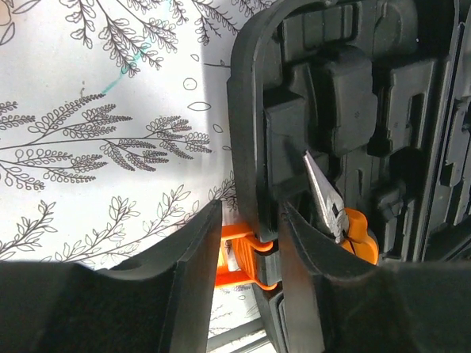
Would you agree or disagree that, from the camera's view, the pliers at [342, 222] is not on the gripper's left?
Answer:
agree
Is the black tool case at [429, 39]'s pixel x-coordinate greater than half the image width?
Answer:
yes
